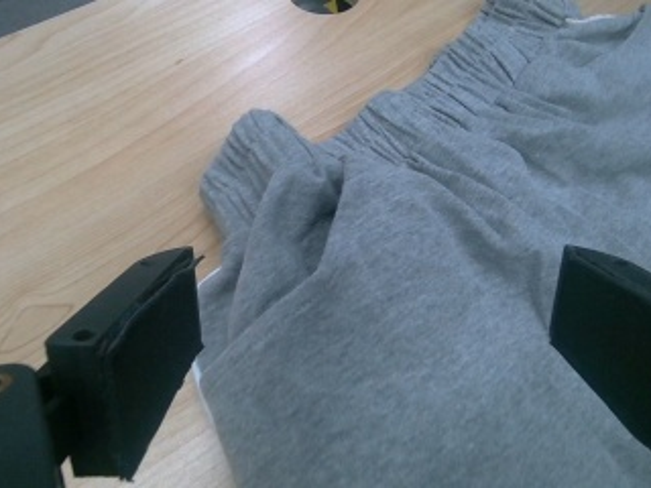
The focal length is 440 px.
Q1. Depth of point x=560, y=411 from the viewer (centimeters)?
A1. 15.1

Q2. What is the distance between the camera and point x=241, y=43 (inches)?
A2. 10.8

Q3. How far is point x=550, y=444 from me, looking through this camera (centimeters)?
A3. 14.5

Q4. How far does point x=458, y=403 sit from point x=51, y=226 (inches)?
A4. 7.5

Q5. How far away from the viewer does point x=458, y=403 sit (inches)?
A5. 5.7

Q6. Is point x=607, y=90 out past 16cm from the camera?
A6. Yes

